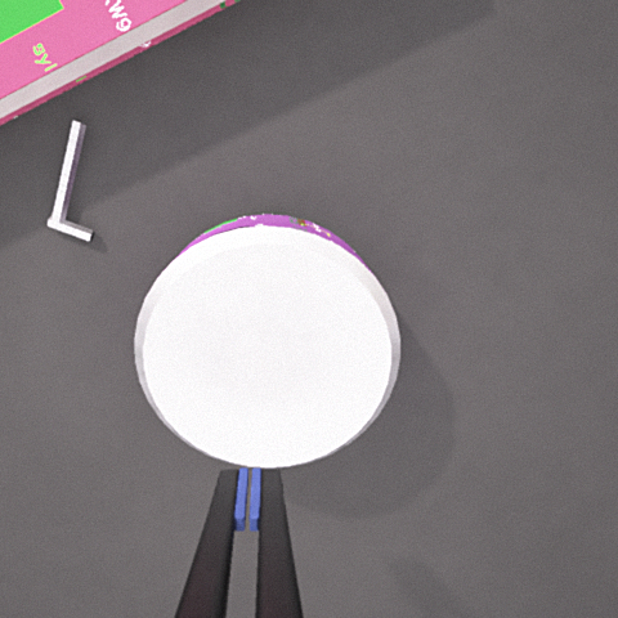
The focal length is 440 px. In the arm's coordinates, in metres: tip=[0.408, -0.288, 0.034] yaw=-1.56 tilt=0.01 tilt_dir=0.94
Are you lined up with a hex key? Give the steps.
Hex key: at (67, 186)
Going straight down, the gripper lands at: (255, 420)
Gap right in the image ≈ -0.065 m
Gap up in the image ≈ 0.071 m
Image right, in the arm's axes = (cos(yaw), sin(yaw)) = (cos(-1.56), sin(-1.56)) = (0.011, -1.000)
Image up, in the arm's axes = (-sin(yaw), cos(yaw)) = (1.000, 0.011)
Move = gap right * image right + gap up * image up = -0.065 * (0.011, -1.000) + 0.071 * (1.000, 0.011) = (0.070, 0.066) m
Target = tip + move = (0.408, -0.288) + (0.070, 0.066) = (0.478, -0.222) m
Length of the move = sqrt(0.070^2 + 0.066^2) = 0.096 m
Lined up (within 0.02 m)? 0.096 >= 0.02, so no
